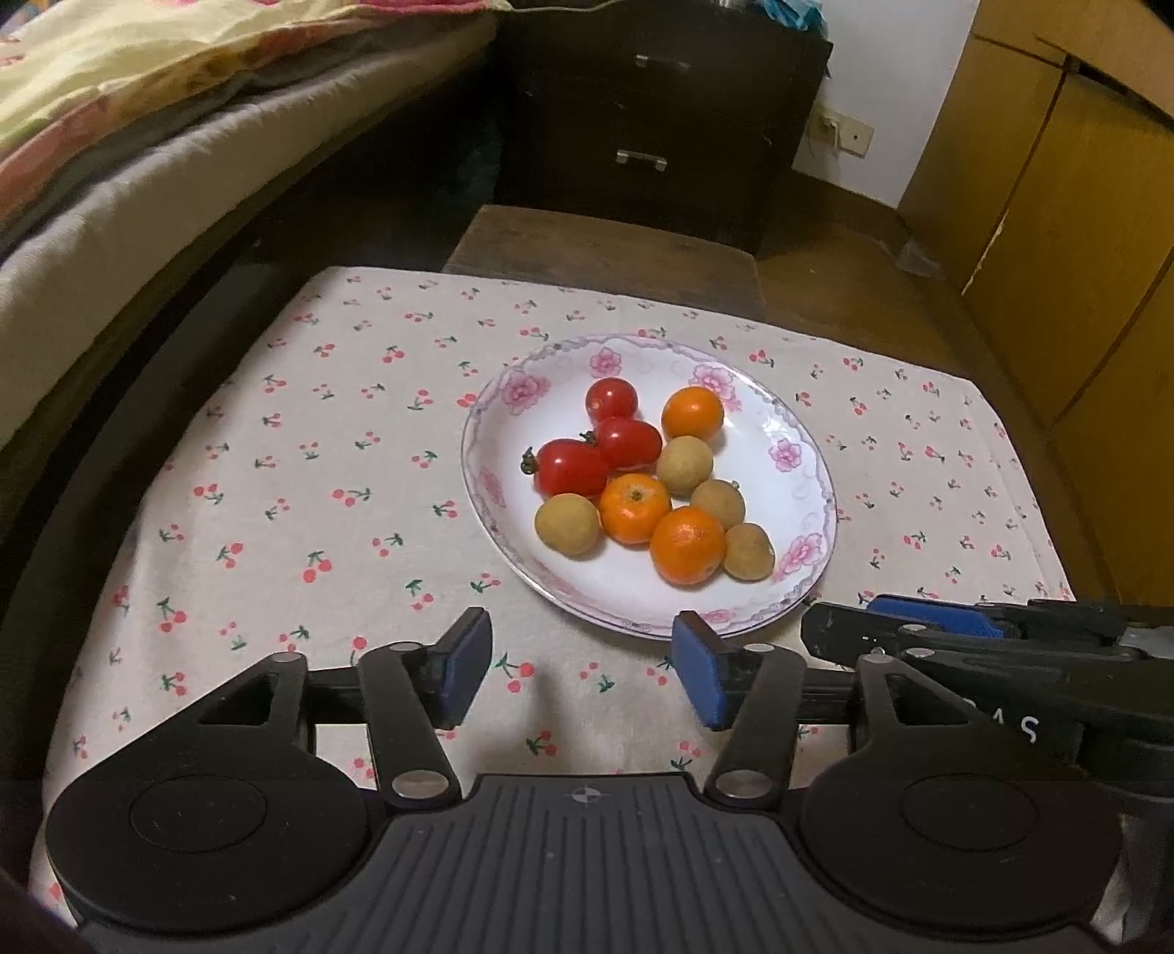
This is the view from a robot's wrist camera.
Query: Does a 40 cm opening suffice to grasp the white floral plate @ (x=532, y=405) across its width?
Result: yes
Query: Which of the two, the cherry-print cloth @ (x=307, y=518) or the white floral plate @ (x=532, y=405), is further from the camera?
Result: the white floral plate
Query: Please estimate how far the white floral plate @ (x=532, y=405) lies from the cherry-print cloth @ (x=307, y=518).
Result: 12.9 cm
